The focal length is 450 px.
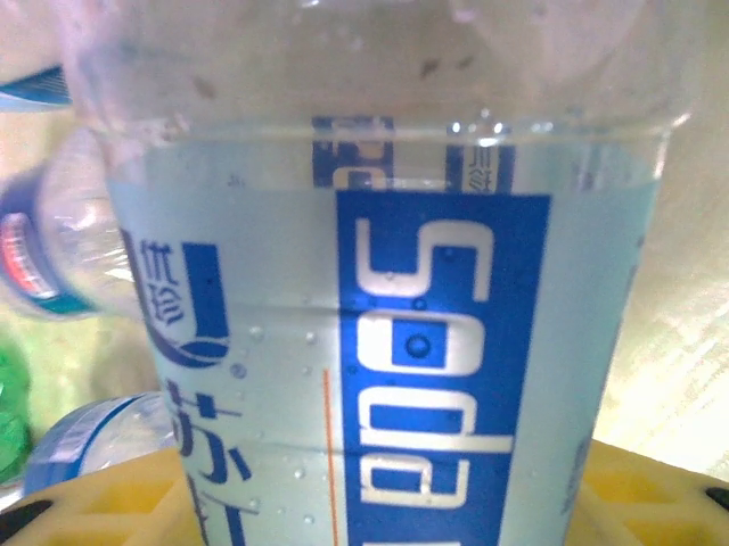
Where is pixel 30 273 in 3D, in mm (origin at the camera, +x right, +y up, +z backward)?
(-96, 0, -125)

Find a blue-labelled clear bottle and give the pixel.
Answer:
(376, 342)

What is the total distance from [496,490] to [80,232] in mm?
110

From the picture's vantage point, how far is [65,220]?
0.109 m

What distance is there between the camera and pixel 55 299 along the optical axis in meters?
0.128

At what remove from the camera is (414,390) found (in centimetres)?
4.8

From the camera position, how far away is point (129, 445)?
0.497ft

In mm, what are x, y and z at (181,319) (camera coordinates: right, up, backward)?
(-21, -5, -50)

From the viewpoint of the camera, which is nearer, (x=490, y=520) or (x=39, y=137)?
(x=490, y=520)

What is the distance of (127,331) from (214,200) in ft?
0.660

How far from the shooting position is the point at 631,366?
11.4 cm

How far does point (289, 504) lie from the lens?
53 millimetres

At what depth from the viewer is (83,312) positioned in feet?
0.442

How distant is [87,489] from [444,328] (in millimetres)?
61

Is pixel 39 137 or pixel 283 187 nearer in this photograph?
pixel 283 187

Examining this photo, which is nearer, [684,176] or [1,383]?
[684,176]

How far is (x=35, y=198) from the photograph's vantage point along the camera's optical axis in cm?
11.6

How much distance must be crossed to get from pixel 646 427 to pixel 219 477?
0.368 ft
